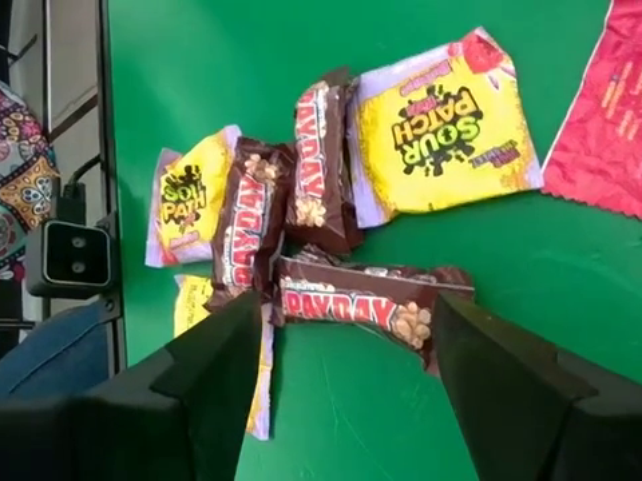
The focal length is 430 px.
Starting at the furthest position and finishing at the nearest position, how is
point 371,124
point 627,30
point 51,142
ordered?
point 51,142 → point 371,124 → point 627,30

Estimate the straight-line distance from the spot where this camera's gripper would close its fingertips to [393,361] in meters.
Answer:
0.095

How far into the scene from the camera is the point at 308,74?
247mm

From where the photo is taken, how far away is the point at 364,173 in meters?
0.213

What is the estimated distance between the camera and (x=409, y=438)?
184mm

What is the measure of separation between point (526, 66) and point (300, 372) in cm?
17.3

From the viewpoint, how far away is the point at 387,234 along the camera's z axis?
205mm

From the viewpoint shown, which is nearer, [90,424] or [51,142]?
[90,424]

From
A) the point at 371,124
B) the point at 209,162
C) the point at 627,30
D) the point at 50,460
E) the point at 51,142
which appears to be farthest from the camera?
the point at 51,142

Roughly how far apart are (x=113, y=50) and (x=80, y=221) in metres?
0.165

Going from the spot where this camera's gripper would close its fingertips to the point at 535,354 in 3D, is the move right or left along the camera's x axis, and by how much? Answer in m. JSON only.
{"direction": "right", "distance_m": 0.028}

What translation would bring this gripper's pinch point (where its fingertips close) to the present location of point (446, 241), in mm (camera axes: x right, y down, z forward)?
(47, -18, 81)

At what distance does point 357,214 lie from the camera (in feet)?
0.685

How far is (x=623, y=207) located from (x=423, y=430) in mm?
115

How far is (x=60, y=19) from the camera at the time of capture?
2.293 m

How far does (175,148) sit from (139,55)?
0.107 metres

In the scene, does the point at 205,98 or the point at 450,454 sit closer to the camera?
the point at 450,454

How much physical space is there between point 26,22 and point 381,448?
325.9 centimetres

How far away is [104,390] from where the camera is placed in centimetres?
6.0

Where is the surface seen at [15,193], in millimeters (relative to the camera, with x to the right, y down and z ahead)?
(-1425, -222, 1961)

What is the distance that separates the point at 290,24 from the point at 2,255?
207.4cm

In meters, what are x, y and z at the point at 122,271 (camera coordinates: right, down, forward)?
(-0.143, 0.023, 0.307)

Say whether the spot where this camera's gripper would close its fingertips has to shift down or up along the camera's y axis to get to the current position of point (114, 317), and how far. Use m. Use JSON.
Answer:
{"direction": "down", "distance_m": 0.036}

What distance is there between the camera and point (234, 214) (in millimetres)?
215

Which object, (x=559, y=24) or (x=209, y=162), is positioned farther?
(x=209, y=162)

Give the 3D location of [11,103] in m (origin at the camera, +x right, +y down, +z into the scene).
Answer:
(-1.614, -0.715, 2.188)

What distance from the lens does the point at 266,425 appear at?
0.722ft
